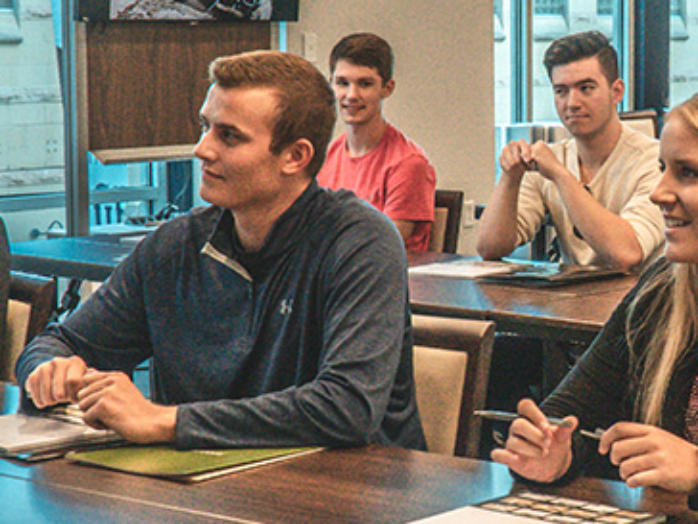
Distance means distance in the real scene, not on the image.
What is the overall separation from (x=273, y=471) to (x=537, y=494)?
0.39m

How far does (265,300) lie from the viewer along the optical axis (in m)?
2.83

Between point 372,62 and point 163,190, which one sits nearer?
point 372,62

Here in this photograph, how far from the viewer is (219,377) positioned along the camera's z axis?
286cm

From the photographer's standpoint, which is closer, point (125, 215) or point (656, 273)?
point (656, 273)

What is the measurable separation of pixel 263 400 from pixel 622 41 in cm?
765

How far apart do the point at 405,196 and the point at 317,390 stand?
2.68 meters

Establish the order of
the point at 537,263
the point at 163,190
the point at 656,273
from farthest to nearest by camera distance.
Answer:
1. the point at 163,190
2. the point at 537,263
3. the point at 656,273

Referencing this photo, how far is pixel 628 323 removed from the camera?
8.16 ft

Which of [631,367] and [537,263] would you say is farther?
[537,263]

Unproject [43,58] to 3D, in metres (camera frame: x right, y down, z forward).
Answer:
(-1.22, -0.82, 7.75)

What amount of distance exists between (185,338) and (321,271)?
276mm

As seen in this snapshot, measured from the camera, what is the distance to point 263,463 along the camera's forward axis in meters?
2.53

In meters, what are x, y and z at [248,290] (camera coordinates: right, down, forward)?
(-0.15, 0.04, 2.85)

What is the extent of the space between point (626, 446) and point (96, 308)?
1155mm

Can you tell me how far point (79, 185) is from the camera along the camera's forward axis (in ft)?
21.8

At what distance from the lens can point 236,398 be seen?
2851 mm

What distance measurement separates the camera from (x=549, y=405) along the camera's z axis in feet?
8.28

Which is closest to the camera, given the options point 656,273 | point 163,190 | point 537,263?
point 656,273

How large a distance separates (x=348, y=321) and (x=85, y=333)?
0.52 m

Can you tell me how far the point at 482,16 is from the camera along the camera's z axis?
8301 mm

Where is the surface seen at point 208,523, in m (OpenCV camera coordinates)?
(-0.16, 0.30, 2.19)

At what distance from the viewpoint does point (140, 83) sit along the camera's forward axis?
6.90 metres
